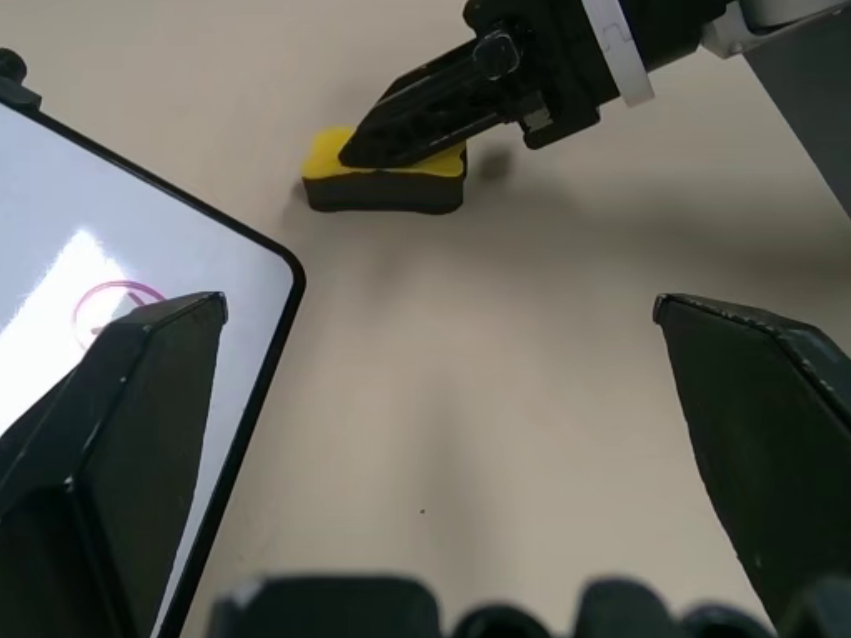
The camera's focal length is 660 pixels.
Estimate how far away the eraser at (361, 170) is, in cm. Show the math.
Actual size ≈ 7.4 cm
Edge pixels: (302, 169), (465, 172)
Size in the image = √((465 - 302)² + (172 - 169)²) = 163 px
Depth = focal length × actual size / size in the image = 660 × 7.4 / 163 = 30.0 cm
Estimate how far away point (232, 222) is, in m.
0.221
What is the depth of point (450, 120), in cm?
25.9
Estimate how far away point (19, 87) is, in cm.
20.4
